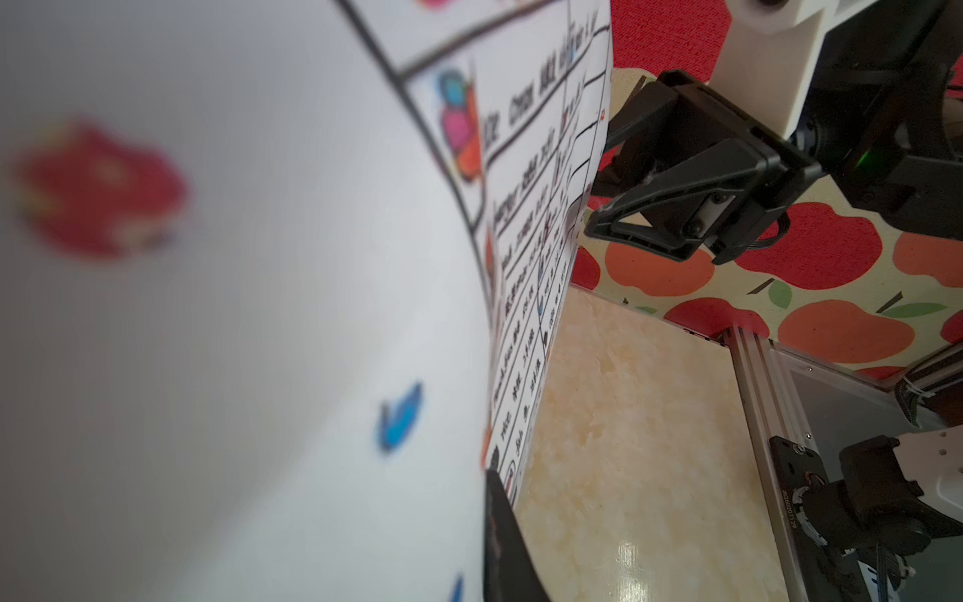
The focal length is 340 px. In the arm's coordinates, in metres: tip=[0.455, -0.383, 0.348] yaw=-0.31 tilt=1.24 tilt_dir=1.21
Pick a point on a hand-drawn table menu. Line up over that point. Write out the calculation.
Hand-drawn table menu: pixel (499, 82)
Going straight down, the gripper lands at: (425, 597)
Offset right in the image ~ -0.008 m (measured parallel to the ground, though from here the point appears right of the landing spot)
Offset up in the image ~ 0.032 m
Image right, in the arm's axes = (cos(yaw), sin(yaw)) = (cos(-0.31), sin(-0.31)) = (0.952, -0.305)
Image up, in the arm's axes = (-sin(yaw), cos(yaw)) = (0.305, 0.952)
Move = offset right * image right + offset up * image up = -0.008 * (0.952, -0.305) + 0.032 * (0.305, 0.952) = (0.002, 0.033) m
Target = tip + move = (0.455, -0.383) + (0.002, 0.033) = (0.457, -0.350) m
Distance to move = sqrt(0.002**2 + 0.033**2) = 0.033 m
Already lined up (within 0.02 m)? 0.033 >= 0.02, so no
